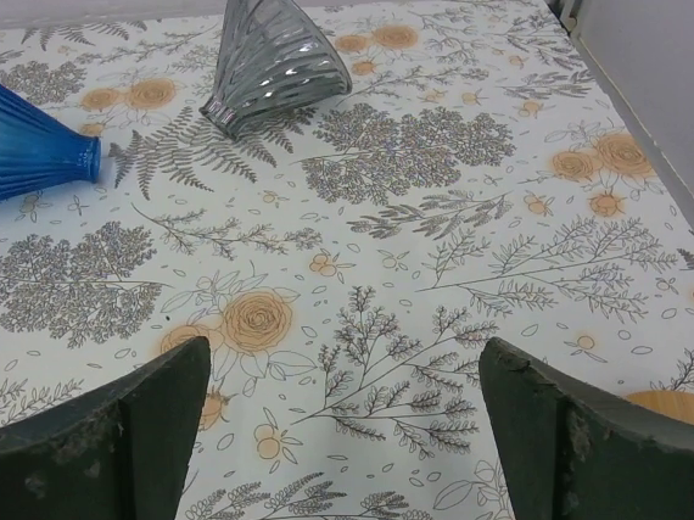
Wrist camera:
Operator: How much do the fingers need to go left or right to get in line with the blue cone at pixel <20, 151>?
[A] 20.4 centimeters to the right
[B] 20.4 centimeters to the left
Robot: [B]
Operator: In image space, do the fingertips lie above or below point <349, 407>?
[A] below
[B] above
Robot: [B]
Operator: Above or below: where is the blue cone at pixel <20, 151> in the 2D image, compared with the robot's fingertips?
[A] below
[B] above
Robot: [B]
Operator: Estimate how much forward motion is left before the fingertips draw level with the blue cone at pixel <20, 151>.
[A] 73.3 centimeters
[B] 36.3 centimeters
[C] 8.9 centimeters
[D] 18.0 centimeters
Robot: [D]
